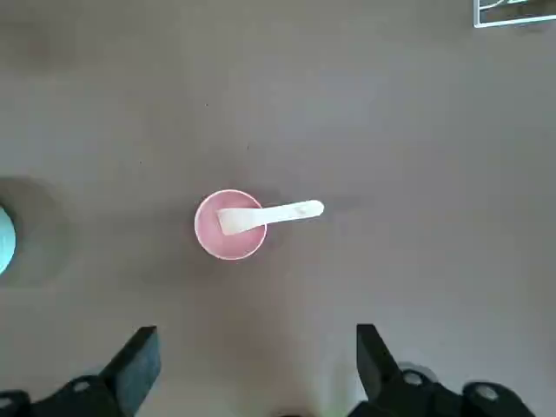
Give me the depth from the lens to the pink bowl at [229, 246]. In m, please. 0.588 meters
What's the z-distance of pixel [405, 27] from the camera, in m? 0.561 meters
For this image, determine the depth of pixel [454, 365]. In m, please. 0.677 meters
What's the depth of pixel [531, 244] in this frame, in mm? 634 millimeters
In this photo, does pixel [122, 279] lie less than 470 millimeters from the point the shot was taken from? No
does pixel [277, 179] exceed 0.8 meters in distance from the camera No
